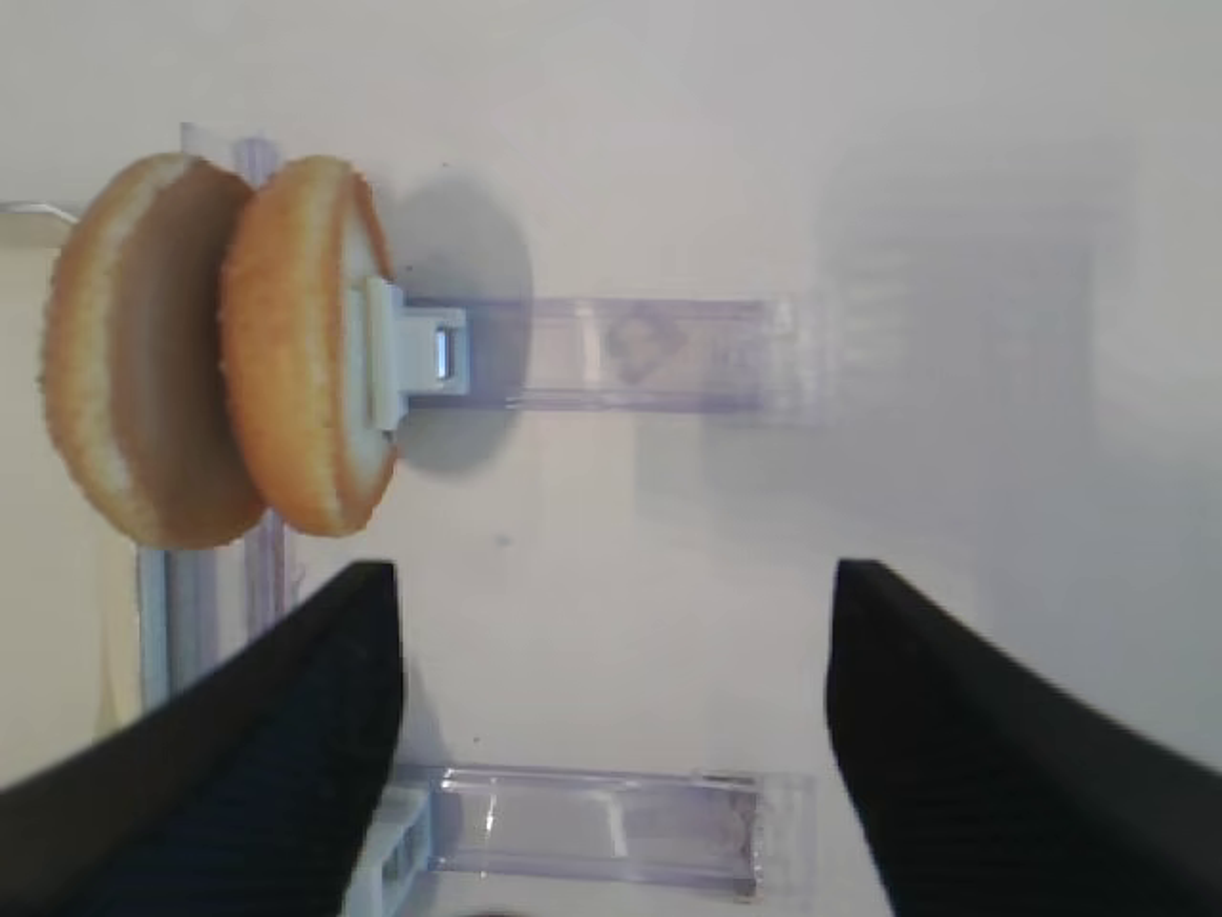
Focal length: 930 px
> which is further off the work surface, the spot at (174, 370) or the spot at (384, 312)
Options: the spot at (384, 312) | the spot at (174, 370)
the spot at (174, 370)
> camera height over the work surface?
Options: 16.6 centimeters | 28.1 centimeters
28.1 centimeters
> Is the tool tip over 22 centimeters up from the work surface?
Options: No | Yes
No
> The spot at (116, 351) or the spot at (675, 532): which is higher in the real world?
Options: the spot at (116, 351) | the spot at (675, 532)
the spot at (116, 351)
